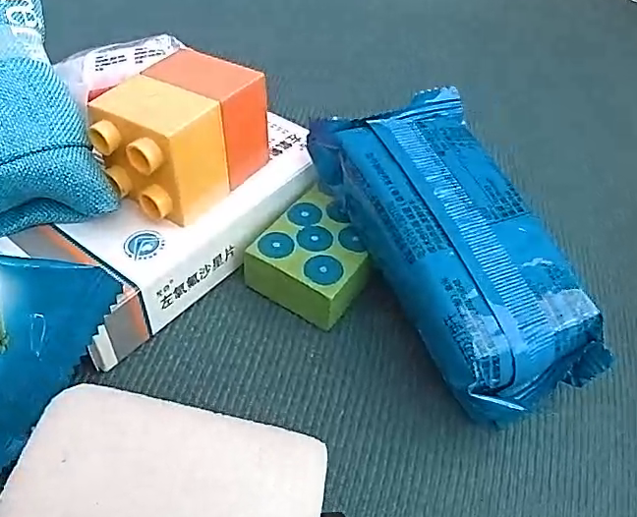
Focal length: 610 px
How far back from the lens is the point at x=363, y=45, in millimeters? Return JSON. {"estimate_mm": 290}
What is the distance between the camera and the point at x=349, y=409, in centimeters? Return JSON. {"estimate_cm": 15}
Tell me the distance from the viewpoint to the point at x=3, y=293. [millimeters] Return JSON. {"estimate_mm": 126}
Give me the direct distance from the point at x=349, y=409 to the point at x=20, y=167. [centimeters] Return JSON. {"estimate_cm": 10}
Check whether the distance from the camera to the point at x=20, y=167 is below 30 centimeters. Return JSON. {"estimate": true}
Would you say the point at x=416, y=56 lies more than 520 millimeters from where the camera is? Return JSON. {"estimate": false}
